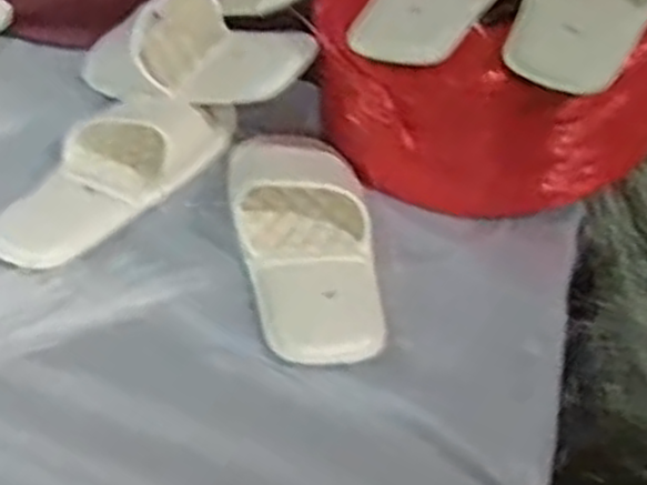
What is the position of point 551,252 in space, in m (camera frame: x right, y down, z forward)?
(0.175, 0.008, 0.681)

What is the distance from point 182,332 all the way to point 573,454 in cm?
39.7

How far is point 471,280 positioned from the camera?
64.1 centimetres

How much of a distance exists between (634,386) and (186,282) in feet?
1.33

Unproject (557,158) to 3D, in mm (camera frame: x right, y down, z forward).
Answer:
(179, -64, 676)

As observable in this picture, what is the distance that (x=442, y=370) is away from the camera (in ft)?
1.84

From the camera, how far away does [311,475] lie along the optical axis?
52.6 cm

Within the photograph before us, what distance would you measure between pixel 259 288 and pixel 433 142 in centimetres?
17.5

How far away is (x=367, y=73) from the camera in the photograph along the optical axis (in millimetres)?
658

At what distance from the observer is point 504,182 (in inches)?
27.40

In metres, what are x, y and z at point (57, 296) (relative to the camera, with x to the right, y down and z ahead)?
(-0.188, 0.038, 0.618)

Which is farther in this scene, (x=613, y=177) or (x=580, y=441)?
(x=580, y=441)

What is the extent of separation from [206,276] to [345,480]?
193 millimetres

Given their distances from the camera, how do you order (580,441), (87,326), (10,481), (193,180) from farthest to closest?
(580,441) → (193,180) → (87,326) → (10,481)

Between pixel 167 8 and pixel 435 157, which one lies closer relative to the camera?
pixel 435 157

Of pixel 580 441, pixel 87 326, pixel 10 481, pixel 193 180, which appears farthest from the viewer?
pixel 580 441

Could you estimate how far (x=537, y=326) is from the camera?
0.61 meters

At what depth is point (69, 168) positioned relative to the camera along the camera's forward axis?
2.308 feet

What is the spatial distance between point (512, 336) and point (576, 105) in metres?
0.17

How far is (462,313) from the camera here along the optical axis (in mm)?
609

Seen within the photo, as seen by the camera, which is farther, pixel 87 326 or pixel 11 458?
pixel 87 326

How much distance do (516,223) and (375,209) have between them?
4.41 inches

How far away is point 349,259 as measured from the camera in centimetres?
64.7
